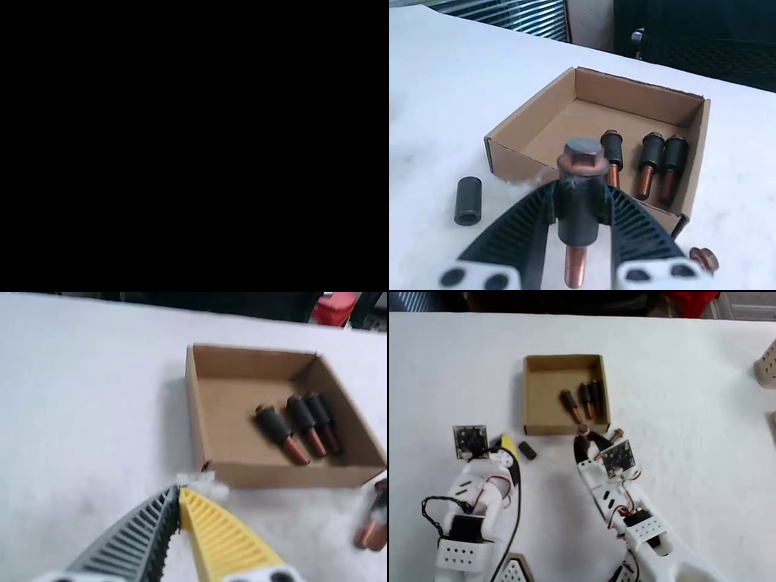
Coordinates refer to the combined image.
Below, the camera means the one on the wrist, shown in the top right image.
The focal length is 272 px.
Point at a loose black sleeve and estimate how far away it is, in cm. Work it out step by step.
Position in the image: (468, 200)
Edge pixels: (455, 200), (481, 201)
Size in the image = sqrt((481 - 455)^2 + (201 - 200)^2) = 26 px
Real size: about 1.9 cm
Distance from the camera = focal length * real size / size in the image = 272 * 1.9 / 26 = 19.9 cm
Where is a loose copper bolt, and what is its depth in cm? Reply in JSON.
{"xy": [705, 259], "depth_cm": 17.3}
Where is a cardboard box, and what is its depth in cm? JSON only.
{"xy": [528, 129], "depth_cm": 25.6}
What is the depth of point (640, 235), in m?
0.092
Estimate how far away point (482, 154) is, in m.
0.264
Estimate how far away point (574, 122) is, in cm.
30.2
